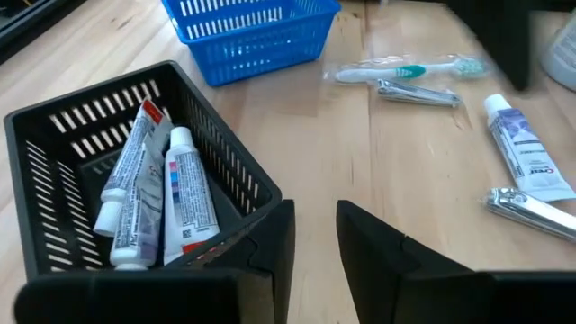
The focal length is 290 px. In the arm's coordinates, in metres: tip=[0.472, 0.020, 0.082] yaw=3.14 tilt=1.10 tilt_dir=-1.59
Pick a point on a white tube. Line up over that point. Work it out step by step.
White tube: at (527, 162)
Spot straight below the gripper: (305, 293)
Error right in the picture ≈ 0.170 m
Error up in the picture ≈ 0.089 m
Picture right, in the arm's axes = (cos(yaw), sin(yaw)) = (cos(3.14), sin(3.14)) = (-1.000, 0.002)
Picture up, in the arm's axes = (-sin(yaw), cos(yaw)) = (-0.002, -1.000)
Move = error right × picture right + error up × picture up = 0.170 × (-1.000, 0.002) + 0.089 × (-0.002, -1.000) = (-0.170, -0.089) m
Goal = tip + move = (0.472, 0.020) + (-0.170, -0.089) = (0.302, -0.069) m
Distance to move = √((-0.170)² + (-0.089)²) = 0.192 m
Lined up before the move (within 0.02 m)? 0.192 ≥ 0.02, so no
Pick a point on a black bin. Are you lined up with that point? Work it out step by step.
Black bin: at (54, 162)
Spot straight below the gripper: (305, 293)
Error right in the picture ≈ -0.168 m
Error up in the picture ≈ 0.074 m
Picture right, in the arm's axes = (cos(yaw), sin(yaw)) = (cos(3.14), sin(3.14)) = (-1.000, 0.002)
Picture up, in the arm's axes = (-sin(yaw), cos(yaw)) = (-0.002, -1.000)
Move = error right × picture right + error up × picture up = -0.168 × (-1.000, 0.002) + 0.074 × (-0.002, -1.000) = (0.168, -0.074) m
Goal = tip + move = (0.472, 0.020) + (0.168, -0.074) = (0.640, -0.054) m
Distance to move = √(0.168² + (-0.074)²) = 0.184 m
Lined up (within 0.02 m)? 0.184 ≥ 0.02, so no
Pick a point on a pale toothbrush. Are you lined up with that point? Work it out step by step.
Pale toothbrush: at (406, 69)
Spot straight below the gripper: (305, 293)
Error right in the picture ≈ 0.108 m
Error up in the picture ≈ 0.209 m
Picture right, in the arm's axes = (cos(yaw), sin(yaw)) = (cos(3.14), sin(3.14)) = (-1.000, 0.002)
Picture up, in the arm's axes = (-sin(yaw), cos(yaw)) = (-0.002, -1.000)
Move = error right × picture right + error up × picture up = 0.108 × (-1.000, 0.002) + 0.209 × (-0.002, -1.000) = (-0.108, -0.209) m
Goal = tip + move = (0.472, 0.020) + (-0.108, -0.209) = (0.364, -0.189) m
Distance to move = √((-0.108)² + (-0.209)²) = 0.235 m
Lined up (within 0.02 m)? 0.235 ≥ 0.02, so no
